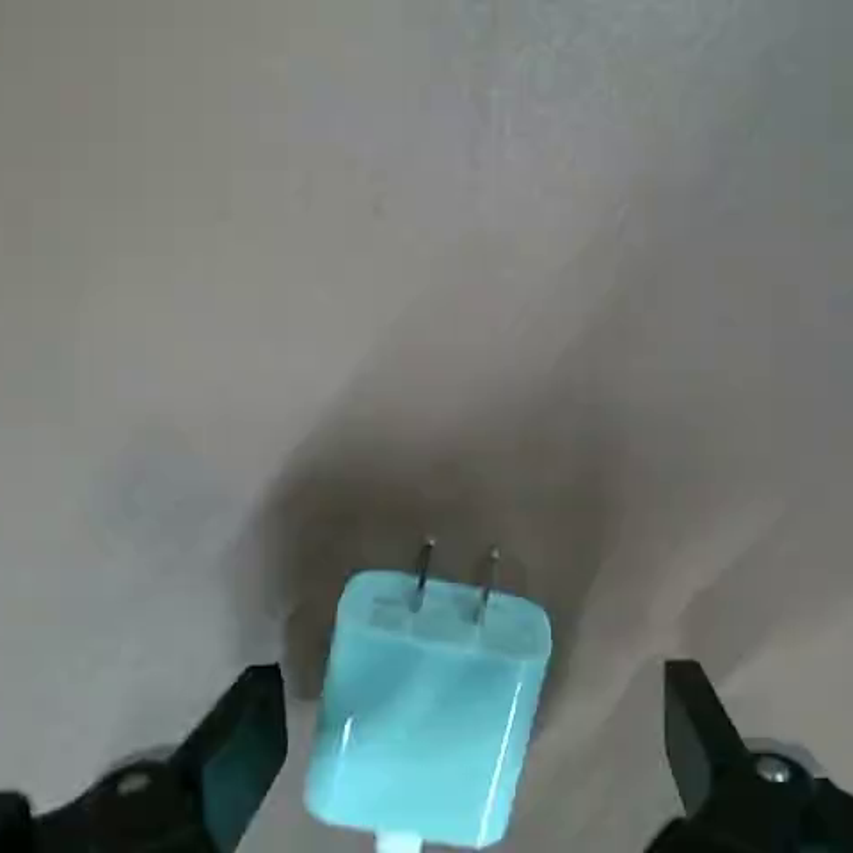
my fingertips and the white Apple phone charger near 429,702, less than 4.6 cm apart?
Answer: Yes
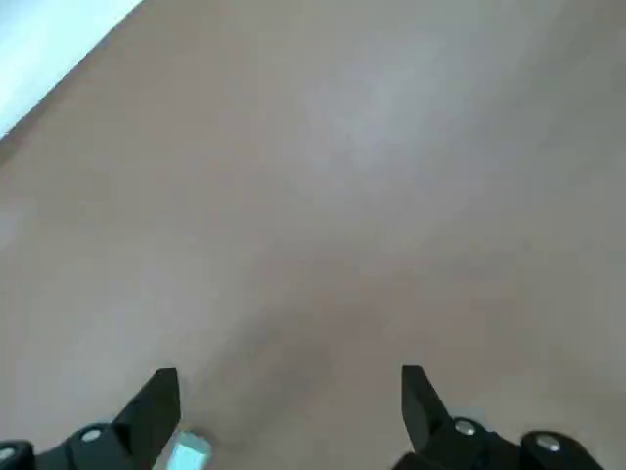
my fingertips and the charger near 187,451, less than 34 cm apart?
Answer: No
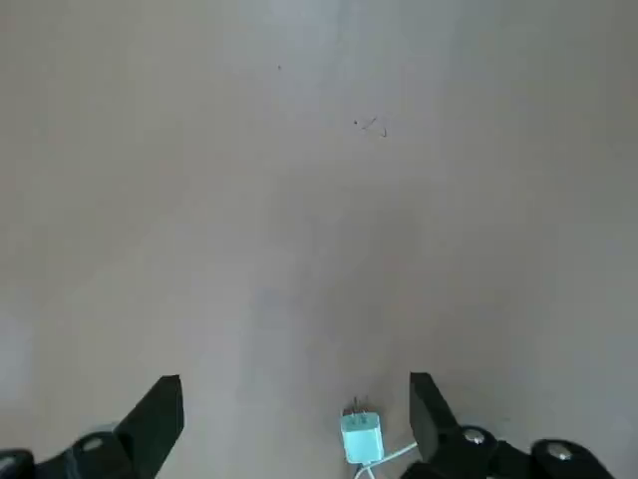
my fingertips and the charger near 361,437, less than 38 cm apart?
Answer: Yes
